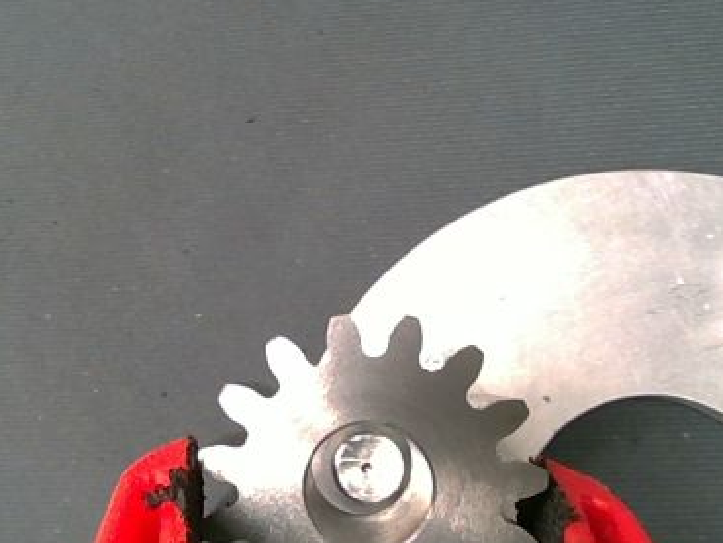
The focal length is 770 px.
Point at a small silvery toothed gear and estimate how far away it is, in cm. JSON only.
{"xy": [375, 506], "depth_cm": 9.4}
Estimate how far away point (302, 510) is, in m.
0.087
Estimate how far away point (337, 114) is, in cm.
15.8
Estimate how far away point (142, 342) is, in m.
0.155
